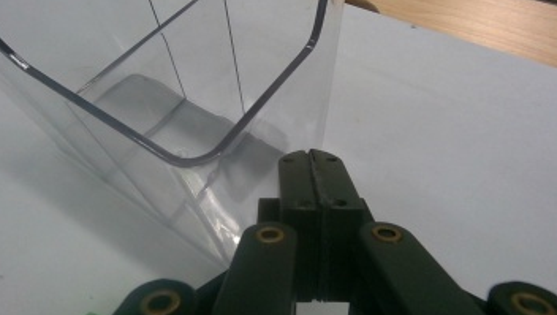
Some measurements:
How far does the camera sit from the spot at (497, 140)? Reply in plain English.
The depth of the spot at (497, 140) is 16.9 centimeters.
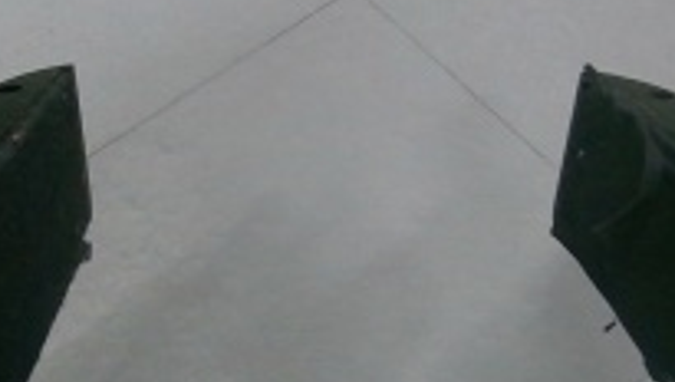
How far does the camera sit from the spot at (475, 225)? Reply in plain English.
The depth of the spot at (475, 225) is 13.2 centimeters.
